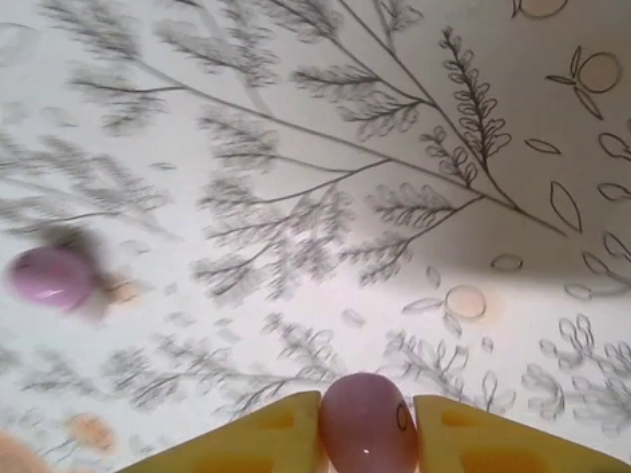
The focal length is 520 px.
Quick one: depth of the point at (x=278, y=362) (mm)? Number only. 144
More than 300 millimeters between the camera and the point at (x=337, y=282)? No
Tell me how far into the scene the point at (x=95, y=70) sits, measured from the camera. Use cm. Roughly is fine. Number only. 12
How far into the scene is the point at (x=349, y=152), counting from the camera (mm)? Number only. 109
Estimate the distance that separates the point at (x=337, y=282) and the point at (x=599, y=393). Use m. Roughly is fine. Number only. 0.06
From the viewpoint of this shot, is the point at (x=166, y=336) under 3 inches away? No
